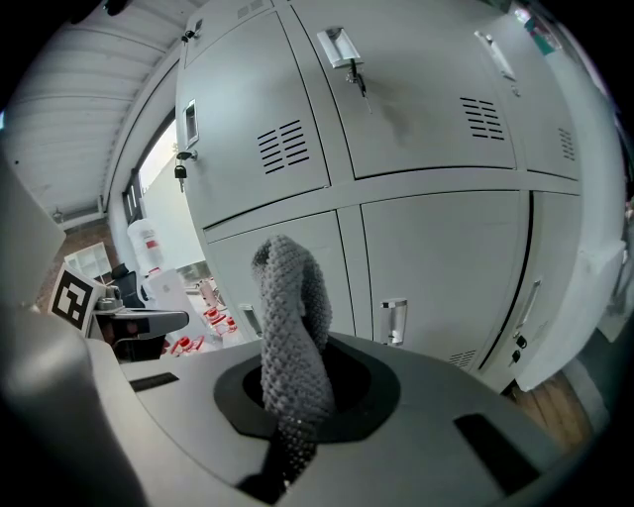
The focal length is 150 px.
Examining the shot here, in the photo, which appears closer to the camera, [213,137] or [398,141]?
[398,141]

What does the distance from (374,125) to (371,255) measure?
0.571 ft

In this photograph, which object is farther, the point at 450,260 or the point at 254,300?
the point at 254,300

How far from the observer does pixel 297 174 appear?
188mm

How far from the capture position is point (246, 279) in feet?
0.90

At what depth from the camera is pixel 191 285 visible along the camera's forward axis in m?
1.56

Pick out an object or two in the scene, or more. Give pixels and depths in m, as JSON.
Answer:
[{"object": "cloth", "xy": [291, 328], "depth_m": 0.062}]

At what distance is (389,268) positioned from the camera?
0.662 feet

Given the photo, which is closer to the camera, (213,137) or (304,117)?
(304,117)

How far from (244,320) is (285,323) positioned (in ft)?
1.10

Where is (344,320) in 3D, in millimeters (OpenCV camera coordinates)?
(49, 115, 251)

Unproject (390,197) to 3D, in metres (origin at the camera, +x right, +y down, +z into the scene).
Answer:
(0.094, -0.074, 0.171)

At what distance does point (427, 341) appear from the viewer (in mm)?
225

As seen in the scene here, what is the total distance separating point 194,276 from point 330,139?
2153 millimetres

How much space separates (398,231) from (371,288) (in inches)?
3.70

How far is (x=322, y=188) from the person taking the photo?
0.19 metres

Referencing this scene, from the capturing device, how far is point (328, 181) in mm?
183

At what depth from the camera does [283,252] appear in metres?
0.07
